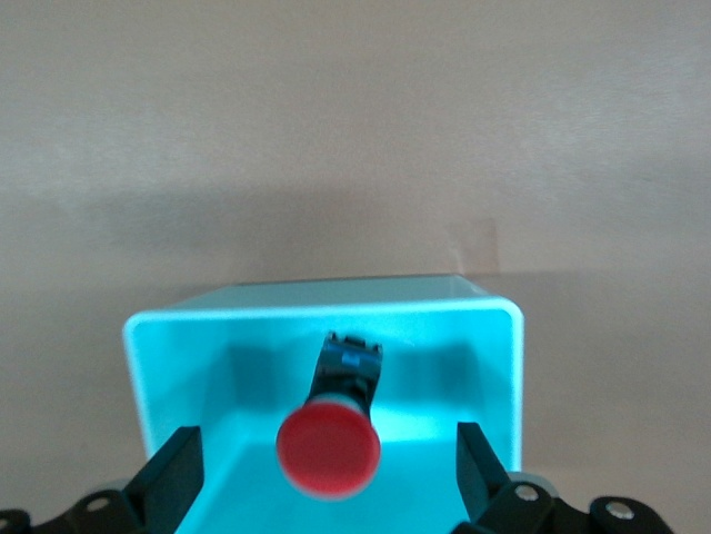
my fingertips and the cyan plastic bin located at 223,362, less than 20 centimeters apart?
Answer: Yes.
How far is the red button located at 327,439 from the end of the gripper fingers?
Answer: 9 millimeters.
